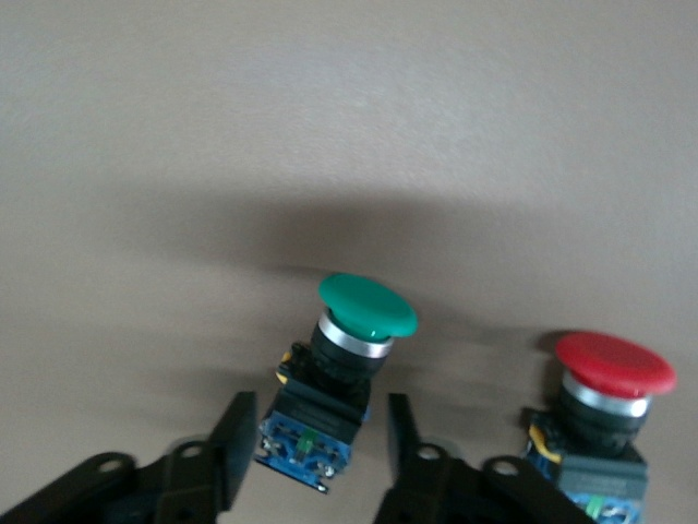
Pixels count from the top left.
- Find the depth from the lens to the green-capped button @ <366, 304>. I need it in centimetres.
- Maybe 15.1cm.
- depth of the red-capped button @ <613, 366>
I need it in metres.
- Roughly 0.150m.
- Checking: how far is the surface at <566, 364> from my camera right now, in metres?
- It's 0.159m away.
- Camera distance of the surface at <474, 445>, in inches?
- That's 7.4in.
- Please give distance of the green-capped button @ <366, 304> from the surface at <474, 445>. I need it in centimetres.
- About 9.0cm.
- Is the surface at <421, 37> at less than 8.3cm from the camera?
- no
